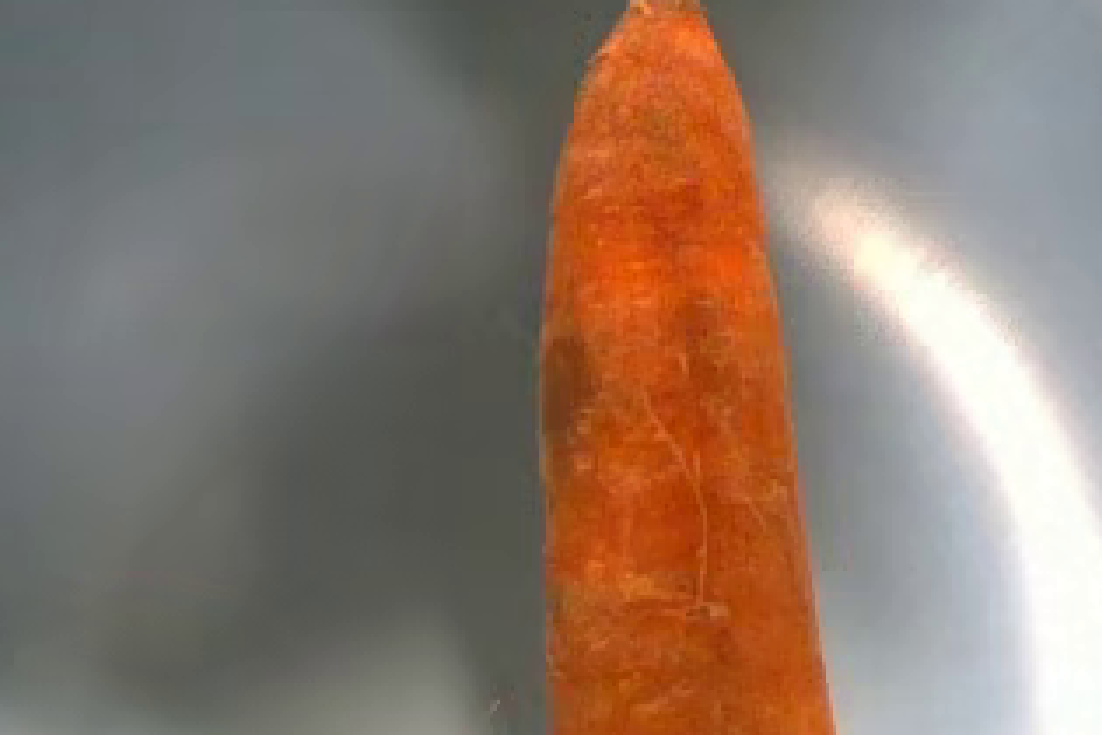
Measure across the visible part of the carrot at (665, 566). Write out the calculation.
Actual size ≈ 2.1 cm
Endpoints: (548, 571), (806, 561)
Apparent size = √((806 - 548)² + (571 - 561)²) = 258 px
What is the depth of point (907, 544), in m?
0.17
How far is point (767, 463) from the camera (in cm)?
9.6
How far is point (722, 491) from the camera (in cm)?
9.2
